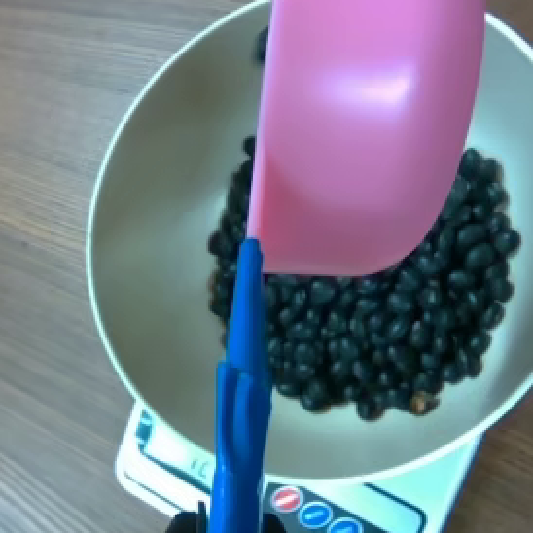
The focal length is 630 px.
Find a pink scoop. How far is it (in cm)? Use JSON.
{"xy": [378, 24], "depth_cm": 10.8}
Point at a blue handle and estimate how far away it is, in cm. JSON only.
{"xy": [244, 374], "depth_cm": 8.4}
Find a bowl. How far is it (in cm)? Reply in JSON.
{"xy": [174, 156], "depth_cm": 25.6}
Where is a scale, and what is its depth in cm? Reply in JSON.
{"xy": [364, 528], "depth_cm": 26.6}
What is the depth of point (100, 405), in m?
0.349
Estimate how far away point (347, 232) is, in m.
0.119
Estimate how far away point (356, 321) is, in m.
0.240
